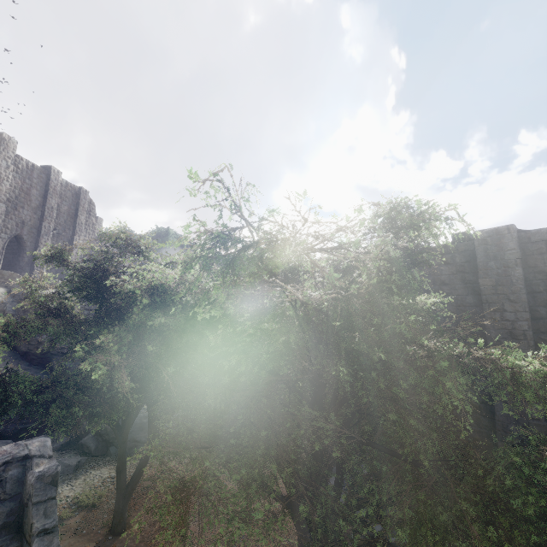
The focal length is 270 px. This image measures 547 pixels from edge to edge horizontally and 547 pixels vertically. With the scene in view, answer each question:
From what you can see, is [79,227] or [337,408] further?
[79,227]

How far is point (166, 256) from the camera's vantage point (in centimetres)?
1359

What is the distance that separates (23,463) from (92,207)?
3936cm

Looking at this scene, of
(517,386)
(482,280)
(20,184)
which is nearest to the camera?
(517,386)

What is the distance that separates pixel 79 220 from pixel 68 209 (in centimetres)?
156

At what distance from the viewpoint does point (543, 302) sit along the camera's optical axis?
9844mm

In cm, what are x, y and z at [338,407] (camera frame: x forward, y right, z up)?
(655, 157, -320)

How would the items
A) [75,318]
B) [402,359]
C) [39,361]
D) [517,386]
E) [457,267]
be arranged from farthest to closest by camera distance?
1. [39,361]
2. [457,267]
3. [75,318]
4. [402,359]
5. [517,386]

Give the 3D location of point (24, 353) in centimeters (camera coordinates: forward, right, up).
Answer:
(1761, -1604, -515)

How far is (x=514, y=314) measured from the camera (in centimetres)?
1009

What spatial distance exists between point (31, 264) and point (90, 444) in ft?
66.2

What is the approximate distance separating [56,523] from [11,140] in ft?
108

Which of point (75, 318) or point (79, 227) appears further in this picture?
point (79, 227)

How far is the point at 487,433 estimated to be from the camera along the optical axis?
1056 centimetres

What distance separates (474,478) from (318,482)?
2.92m

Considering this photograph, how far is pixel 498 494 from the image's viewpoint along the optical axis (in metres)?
4.33

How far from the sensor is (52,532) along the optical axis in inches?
108

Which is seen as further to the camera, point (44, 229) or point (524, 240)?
point (44, 229)

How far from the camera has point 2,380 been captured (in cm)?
756

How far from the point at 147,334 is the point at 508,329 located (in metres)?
12.2

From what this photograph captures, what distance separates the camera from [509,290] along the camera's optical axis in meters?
10.3

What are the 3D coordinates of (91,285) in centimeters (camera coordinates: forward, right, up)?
(965, -644, -44)

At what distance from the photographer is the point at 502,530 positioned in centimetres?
385
